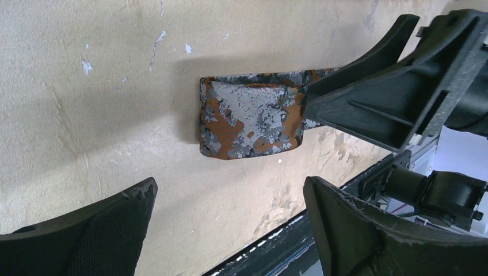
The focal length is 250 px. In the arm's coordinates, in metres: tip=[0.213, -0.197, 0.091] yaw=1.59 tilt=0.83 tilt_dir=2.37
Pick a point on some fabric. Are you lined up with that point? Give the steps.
Fabric: at (253, 123)
Spot straight below the gripper: (179, 148)
Gap right in the image: about 0.040 m
Gap up in the image: about 0.024 m
Image right, in the arm's axes = (cos(yaw), sin(yaw)) = (cos(1.59), sin(1.59)) = (-0.019, 1.000)
Image up, in the arm's axes = (-sin(yaw), cos(yaw)) = (-1.000, -0.019)
Move = gap right * image right + gap up * image up = 0.040 * (-0.019, 1.000) + 0.024 * (-1.000, -0.019) = (-0.025, 0.040) m
New position = tip + move = (0.213, -0.197) + (-0.025, 0.040) = (0.188, -0.157) m
Length of the move = sqrt((-0.025)^2 + 0.040^2) = 0.047 m
Lined up (within 0.02 m)? 0.047 >= 0.02, so no
